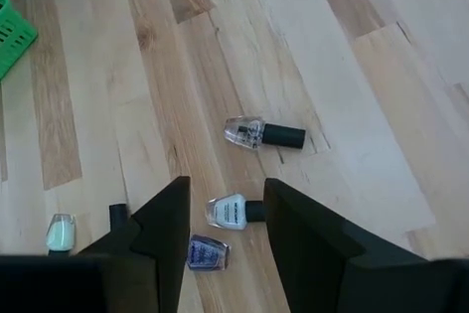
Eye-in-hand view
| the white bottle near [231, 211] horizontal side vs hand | right |
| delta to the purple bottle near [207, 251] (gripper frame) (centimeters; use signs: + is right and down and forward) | -0.3, 11.2, 9.9 |
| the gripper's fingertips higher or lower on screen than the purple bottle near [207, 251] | higher |
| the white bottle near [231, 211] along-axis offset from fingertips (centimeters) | 11.1 |
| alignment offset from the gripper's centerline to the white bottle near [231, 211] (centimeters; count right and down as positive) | 1.5, 8.3 |
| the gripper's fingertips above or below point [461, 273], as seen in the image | above |
